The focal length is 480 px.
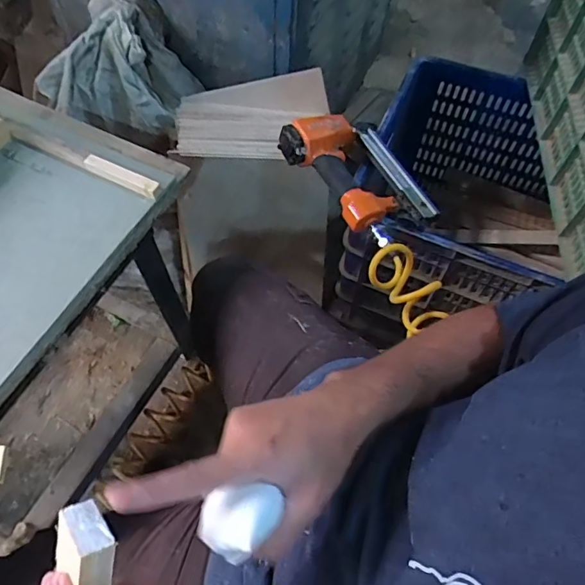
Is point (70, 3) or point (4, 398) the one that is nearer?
point (4, 398)

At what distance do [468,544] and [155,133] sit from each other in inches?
31.86

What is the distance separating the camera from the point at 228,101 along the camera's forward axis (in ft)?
2.628

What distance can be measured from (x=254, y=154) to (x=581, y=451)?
2.186 feet

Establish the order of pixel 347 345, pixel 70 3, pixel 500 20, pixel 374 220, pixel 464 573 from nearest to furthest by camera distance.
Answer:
pixel 464 573
pixel 347 345
pixel 374 220
pixel 70 3
pixel 500 20

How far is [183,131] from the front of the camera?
0.804m

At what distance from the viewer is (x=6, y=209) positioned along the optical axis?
60.3cm

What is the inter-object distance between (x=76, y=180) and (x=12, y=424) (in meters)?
0.579

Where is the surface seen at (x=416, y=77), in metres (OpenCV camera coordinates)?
(0.226, -0.391, 0.868)

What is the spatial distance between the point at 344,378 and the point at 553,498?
157 millimetres

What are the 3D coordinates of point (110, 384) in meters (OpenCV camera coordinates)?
(-0.375, 0.190, 0.981)

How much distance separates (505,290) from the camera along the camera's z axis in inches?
29.16

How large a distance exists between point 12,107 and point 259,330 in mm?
465

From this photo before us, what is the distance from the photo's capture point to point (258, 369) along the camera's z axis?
60.0 centimetres

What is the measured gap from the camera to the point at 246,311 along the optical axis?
2.075 ft

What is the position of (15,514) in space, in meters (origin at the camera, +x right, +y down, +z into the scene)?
(-0.501, 0.400, 0.860)

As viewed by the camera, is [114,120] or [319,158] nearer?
[319,158]

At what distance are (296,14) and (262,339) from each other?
0.511 meters

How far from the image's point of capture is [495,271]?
0.696 m

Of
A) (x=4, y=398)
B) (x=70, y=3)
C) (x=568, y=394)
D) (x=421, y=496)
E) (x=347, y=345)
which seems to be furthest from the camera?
(x=70, y=3)

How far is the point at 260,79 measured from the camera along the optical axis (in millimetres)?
811

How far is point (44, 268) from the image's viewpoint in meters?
0.558

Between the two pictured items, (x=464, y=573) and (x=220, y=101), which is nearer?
(x=464, y=573)
